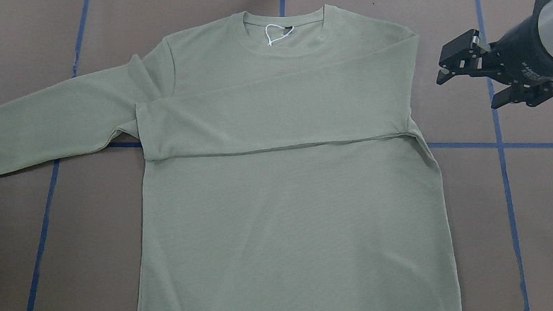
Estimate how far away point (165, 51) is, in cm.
96.1
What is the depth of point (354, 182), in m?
0.873
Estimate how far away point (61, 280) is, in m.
0.807
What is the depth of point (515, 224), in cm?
85.3
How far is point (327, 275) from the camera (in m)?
0.815
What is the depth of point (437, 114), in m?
0.927
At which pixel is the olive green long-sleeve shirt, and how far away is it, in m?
(290, 221), 0.850 m
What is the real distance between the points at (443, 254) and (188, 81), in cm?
56.3
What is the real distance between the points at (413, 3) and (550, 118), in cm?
35.8
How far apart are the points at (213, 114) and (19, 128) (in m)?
0.354
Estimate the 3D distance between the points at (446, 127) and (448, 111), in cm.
3.5
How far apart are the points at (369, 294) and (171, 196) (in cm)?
37.4
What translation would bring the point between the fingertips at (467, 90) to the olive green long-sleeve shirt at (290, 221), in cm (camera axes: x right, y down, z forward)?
-25.2, 19.2, 14.9
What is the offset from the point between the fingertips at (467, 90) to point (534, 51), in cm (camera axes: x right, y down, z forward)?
1.4, -0.2, -16.8
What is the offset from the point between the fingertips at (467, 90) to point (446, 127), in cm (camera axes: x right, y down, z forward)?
3.8, 1.9, 21.7
